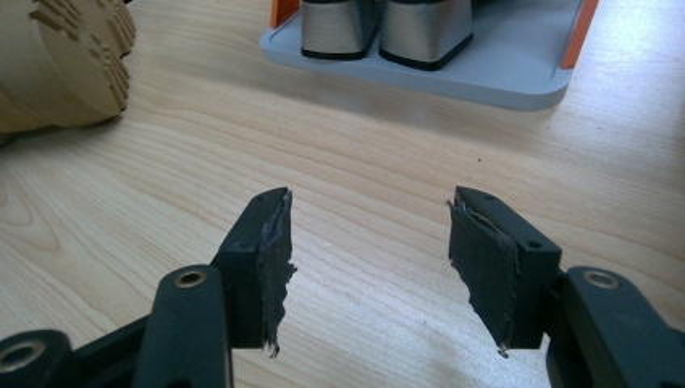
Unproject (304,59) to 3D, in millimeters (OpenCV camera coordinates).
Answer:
(-29, -107, 277)

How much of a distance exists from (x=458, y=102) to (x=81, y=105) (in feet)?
0.859

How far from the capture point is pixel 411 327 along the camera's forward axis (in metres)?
0.146

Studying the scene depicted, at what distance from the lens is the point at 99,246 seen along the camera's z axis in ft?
0.670

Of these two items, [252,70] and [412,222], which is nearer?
[412,222]

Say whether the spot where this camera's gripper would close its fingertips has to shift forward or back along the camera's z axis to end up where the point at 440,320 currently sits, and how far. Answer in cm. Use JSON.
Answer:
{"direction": "forward", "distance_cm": 3.4}

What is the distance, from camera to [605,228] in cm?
15.8

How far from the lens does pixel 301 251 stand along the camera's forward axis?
0.179m

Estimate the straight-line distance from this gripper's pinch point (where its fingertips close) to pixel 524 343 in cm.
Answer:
5.4

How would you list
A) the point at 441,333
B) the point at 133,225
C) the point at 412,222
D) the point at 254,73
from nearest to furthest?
the point at 441,333 < the point at 412,222 < the point at 133,225 < the point at 254,73

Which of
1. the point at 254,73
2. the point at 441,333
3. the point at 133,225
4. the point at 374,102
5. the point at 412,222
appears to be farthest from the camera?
the point at 254,73

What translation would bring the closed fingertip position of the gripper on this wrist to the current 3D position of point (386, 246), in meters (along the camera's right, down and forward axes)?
(0.014, 0.017, 0.060)

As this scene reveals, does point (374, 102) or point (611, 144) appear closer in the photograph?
point (611, 144)

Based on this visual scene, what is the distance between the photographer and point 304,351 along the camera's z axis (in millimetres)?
148

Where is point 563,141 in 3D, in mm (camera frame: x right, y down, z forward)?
(123, -29, 193)

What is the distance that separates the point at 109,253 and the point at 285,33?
22.3 centimetres

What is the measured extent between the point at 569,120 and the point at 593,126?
12mm

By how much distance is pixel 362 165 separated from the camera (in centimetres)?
20.8

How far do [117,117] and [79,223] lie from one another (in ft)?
0.364

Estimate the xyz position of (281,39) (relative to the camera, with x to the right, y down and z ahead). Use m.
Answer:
(-0.051, -0.134, 0.301)

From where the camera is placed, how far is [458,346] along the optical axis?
0.139 metres

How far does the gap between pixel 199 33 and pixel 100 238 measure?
0.247m

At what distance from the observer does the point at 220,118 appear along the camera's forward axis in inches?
10.30

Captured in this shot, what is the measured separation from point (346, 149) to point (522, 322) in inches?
6.22

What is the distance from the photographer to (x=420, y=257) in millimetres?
165

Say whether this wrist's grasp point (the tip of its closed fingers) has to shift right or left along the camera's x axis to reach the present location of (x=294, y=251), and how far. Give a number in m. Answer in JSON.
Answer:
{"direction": "left", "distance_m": 0.033}

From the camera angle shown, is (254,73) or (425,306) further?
(254,73)
